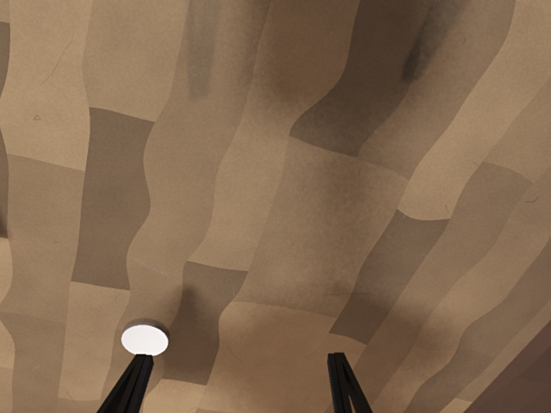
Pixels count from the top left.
- Need to align with the spot at column 457, row 364: what's my horizontal and vertical correction in metres?
- Move 0.11 m right and 0.07 m down to align with the spot at column 457, row 364.
- Distance between end-effector fingertips and the coin in metres?
- About 0.08 m from the coin.
- Straight-line distance, gripper fingertips to the spot at column 117, row 133 in metres?
- The spot at column 117, row 133 is 0.08 m away.
- Please estimate how far the spot at column 457, row 364 lies ahead of the gripper tips along its pointing axis. (Unit: metres)
- Approximately 0.06 m.
- how far is the spot at column 208, row 246 in front of gripper along the direction its pointing
(Unit: metres)
- Close to 0.05 m.
